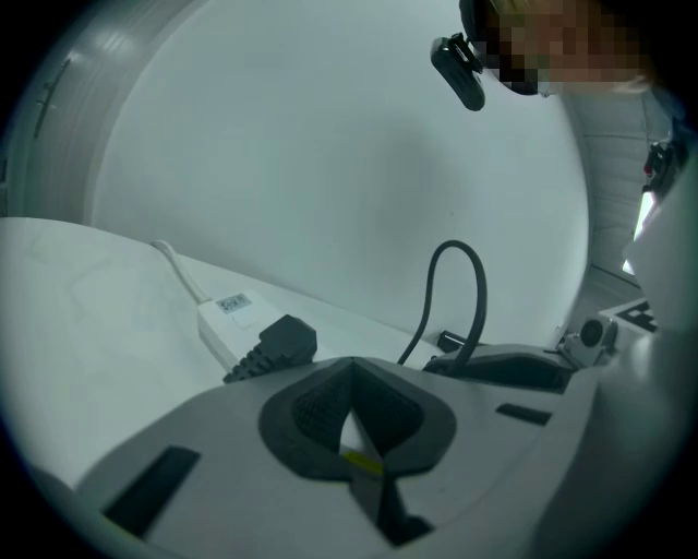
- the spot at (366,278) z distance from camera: 0.253 meters.
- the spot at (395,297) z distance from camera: 0.275 meters.
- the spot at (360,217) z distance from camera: 0.218 meters.
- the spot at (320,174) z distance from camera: 0.187 meters.
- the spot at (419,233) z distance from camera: 0.242 meters.
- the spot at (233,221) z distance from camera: 0.187 meters.
